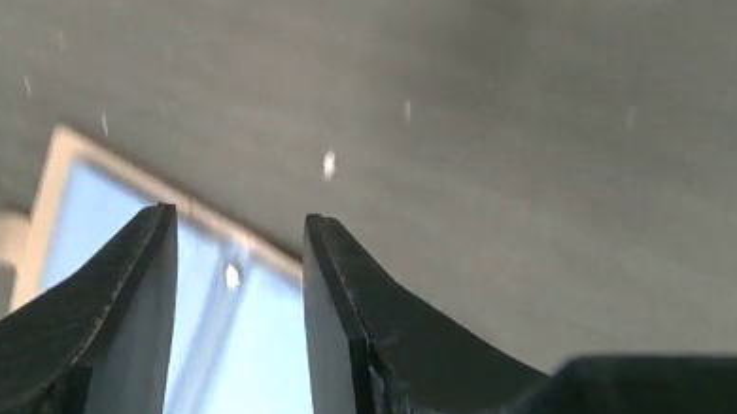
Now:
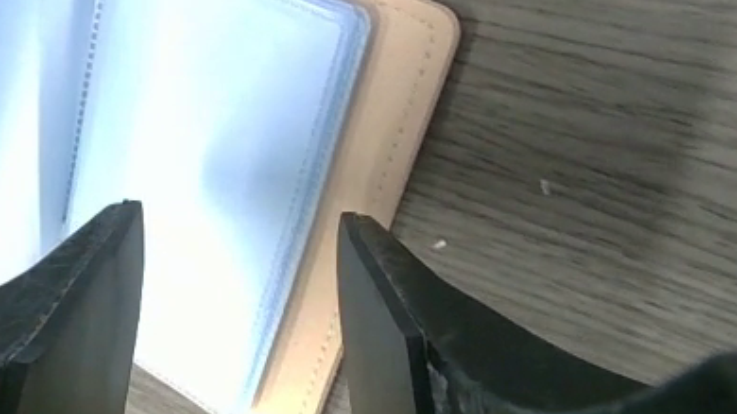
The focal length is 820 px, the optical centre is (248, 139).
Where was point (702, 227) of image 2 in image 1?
out of view
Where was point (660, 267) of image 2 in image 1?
out of view
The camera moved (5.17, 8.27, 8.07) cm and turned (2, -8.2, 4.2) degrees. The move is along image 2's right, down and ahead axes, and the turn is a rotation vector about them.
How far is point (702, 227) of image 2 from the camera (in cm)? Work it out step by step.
Match in image 1: out of view, so can't triangulate
Estimated depth ≈ 12.8 cm
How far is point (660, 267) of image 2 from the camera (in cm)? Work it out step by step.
Match in image 1: out of view, so can't triangulate
Estimated depth ≈ 13.3 cm
